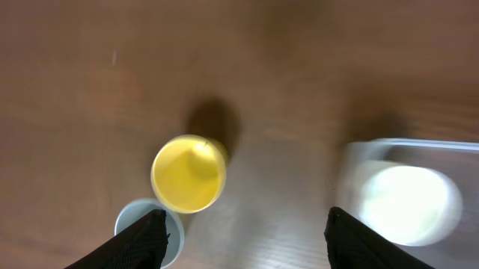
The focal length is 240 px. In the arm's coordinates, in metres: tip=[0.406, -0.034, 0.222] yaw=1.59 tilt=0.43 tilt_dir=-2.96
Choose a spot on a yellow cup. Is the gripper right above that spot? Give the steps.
Yellow cup: at (188, 168)
Spot straight below the gripper: (253, 154)
Error right in the image ≈ -0.082 m
Error up in the image ≈ -0.017 m
Image right, in the arm's axes = (cos(yaw), sin(yaw)) = (cos(1.59), sin(1.59)) = (-0.019, 1.000)
Image up, in the arm's axes = (-sin(yaw), cos(yaw)) = (-1.000, -0.019)
Move = error right × image right + error up × image up = -0.082 × (-0.019, 1.000) + (-0.017) × (-1.000, -0.019) = (0.019, -0.082) m
New position = tip + move = (0.406, -0.034) + (0.019, -0.082) = (0.425, -0.116) m
Length of the move = √(0.019² + (-0.082)²) = 0.084 m
Lined up (within 0.02 m)? 0.084 ≥ 0.02, so no
